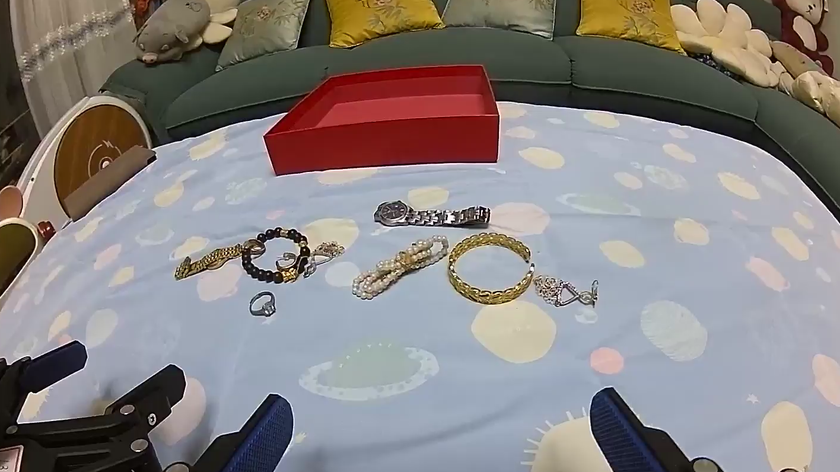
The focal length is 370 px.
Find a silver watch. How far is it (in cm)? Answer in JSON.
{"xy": [393, 213], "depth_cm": 28.2}
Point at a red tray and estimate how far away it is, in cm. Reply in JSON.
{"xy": [347, 133], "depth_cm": 32.2}
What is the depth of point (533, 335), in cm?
19.9
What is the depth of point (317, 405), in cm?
17.5
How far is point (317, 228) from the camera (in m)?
0.283
